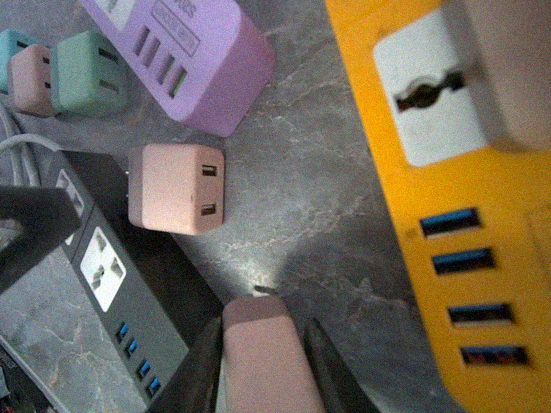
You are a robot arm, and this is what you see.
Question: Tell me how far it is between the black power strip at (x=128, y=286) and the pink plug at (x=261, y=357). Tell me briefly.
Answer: Roughly 85 mm in a straight line.

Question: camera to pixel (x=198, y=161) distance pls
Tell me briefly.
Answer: 104 mm.

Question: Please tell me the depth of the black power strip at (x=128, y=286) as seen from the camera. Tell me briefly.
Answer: The depth is 117 mm.

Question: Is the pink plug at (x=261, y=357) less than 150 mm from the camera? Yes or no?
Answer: Yes

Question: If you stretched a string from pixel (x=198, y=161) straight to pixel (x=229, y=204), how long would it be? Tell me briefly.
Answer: 30 mm or so.

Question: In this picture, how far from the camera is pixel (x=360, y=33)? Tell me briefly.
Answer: About 66 mm.

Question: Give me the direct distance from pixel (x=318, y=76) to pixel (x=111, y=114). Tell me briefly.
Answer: approx 153 mm

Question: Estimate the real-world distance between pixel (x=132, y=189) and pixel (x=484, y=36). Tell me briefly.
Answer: Roughly 136 mm.

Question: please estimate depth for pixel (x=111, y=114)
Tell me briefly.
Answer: 163 mm or so.

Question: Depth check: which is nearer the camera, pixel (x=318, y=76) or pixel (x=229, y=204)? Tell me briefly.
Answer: It's pixel (x=318, y=76).

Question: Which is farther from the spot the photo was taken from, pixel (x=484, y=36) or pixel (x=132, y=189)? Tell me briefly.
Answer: I think pixel (x=132, y=189).

